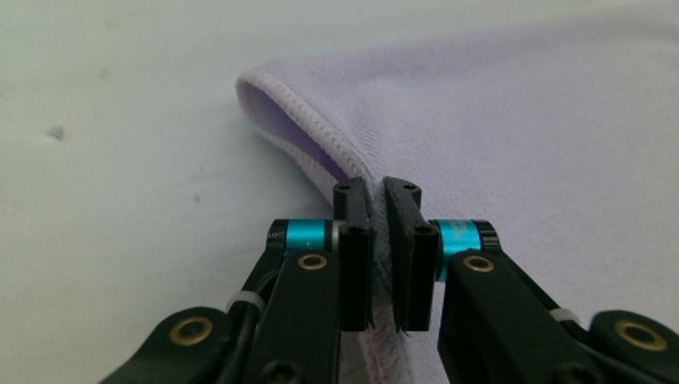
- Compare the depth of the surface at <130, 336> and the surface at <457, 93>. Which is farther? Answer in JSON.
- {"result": "surface at <457, 93>"}
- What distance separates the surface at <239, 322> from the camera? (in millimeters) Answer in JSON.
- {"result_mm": 61}
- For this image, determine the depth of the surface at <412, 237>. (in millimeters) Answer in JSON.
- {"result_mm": 78}
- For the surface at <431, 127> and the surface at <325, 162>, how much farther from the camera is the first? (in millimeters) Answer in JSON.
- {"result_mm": 43}
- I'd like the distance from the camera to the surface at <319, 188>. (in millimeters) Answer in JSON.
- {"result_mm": 112}
